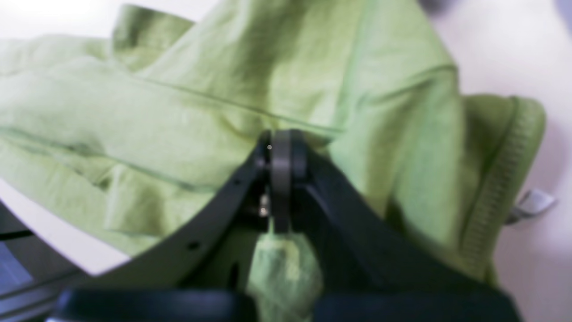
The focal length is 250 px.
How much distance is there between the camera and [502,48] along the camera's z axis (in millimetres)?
98

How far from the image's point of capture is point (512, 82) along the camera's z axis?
97 millimetres

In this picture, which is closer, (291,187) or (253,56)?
(291,187)

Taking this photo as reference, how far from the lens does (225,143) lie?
0.128 meters

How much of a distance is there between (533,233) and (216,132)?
149 millimetres

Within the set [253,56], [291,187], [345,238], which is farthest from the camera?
[253,56]

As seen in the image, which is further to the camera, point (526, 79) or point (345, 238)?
point (526, 79)

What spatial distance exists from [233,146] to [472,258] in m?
0.114

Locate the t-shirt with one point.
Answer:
(178, 120)

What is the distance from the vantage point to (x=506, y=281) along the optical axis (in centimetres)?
10.2

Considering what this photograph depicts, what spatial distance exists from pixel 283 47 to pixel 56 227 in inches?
8.03

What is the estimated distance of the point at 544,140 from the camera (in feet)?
0.314

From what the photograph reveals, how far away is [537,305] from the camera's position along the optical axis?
99 millimetres

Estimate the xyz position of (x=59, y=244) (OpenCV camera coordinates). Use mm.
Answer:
(-168, 61, 179)

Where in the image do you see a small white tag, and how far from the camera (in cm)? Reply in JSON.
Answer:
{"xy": [532, 203], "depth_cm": 9.8}

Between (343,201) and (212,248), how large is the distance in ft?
0.127

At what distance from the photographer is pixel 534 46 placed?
0.311ft

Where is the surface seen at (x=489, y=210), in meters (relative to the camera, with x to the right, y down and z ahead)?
(0.076, 0.018, 0.091)

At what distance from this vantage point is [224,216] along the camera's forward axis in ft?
0.224
